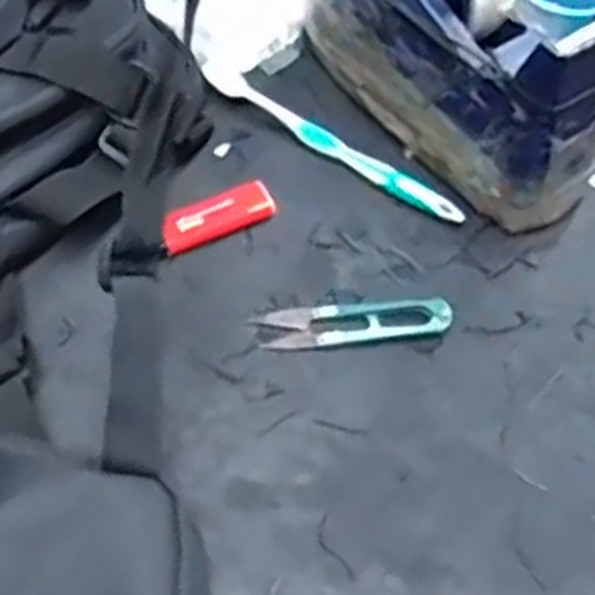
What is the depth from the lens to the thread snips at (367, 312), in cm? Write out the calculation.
Edges: (252, 323), (452, 306)
Physical size across the view ≈ 10.6 cm
Size in pixels = √((452 − 252)² + (323 − 306)²) = 201 px
Focal length ≈ 950 px
Depth = focal length × physical size / size in pixels = 950 × 10.6 / 201 = 50.1 cm
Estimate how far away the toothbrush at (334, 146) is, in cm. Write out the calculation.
Edges: (203, 63), (458, 223)
Physical size across the view ≈ 18.0 cm
Size in pixels = √((458 − 203)² + (223 − 63)²) = 301 px
Depth = focal length × physical size / size in pixels = 950 × 18.0 / 301 = 56.8 cm
